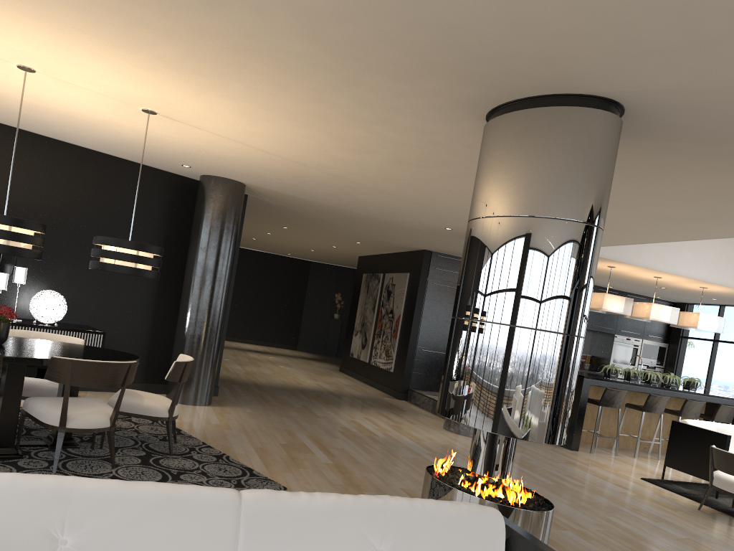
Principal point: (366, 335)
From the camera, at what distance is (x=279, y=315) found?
18.8 m

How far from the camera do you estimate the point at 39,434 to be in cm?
517

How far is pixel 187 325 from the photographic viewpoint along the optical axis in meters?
7.53

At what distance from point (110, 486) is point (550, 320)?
233 centimetres

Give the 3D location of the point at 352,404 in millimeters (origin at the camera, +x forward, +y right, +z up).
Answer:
(9807, -228, -1065)

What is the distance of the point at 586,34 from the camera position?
2680mm

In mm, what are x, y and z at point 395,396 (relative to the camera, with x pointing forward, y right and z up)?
(11561, 517, -1099)

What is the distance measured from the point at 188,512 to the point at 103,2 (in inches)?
104

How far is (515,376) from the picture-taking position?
339 centimetres

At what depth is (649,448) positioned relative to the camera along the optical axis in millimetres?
10116

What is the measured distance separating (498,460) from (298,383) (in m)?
7.97

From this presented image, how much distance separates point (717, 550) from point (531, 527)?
2709 millimetres

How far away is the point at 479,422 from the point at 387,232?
264 inches

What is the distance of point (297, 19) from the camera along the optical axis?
2.99 m

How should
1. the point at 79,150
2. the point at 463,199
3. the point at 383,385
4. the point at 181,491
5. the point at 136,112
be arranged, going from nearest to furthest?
the point at 181,491 → the point at 136,112 → the point at 463,199 → the point at 79,150 → the point at 383,385

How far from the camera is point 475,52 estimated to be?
3.02 meters

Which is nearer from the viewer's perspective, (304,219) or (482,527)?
(482,527)

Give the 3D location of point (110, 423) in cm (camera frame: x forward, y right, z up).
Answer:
(456, -185, -63)

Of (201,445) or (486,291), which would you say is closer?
(486,291)

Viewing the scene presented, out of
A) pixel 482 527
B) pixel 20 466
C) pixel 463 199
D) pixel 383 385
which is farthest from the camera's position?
pixel 383 385

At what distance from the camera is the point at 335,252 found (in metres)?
14.8

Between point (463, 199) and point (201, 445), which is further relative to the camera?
point (463, 199)

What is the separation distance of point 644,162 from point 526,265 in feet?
5.14
